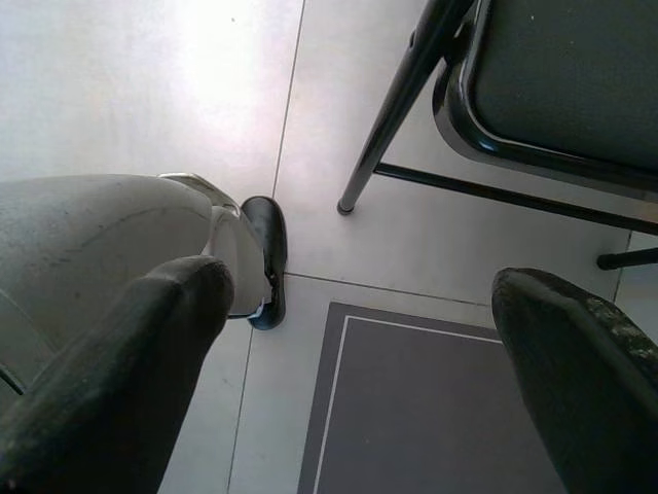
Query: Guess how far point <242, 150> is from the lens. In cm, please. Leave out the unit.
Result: 61.4
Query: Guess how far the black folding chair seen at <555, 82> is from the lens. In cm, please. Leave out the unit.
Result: 23.2
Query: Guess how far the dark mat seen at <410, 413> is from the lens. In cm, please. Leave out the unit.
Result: 65.6
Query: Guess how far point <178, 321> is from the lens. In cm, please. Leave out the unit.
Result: 7.4
